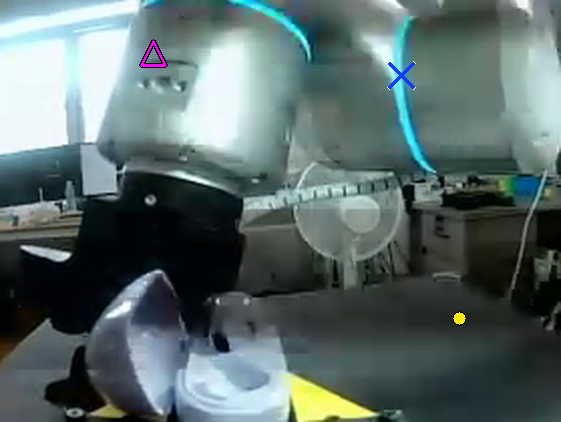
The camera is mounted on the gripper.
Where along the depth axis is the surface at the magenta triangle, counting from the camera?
The surface at the magenta triangle sits about 17.0 centimeters away.

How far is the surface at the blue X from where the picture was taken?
Looks like 19.9 centimeters.

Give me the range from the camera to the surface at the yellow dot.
The surface at the yellow dot sits about 51.7 centimeters away.

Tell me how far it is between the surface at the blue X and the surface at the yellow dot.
The distance is about 42.0 centimeters.

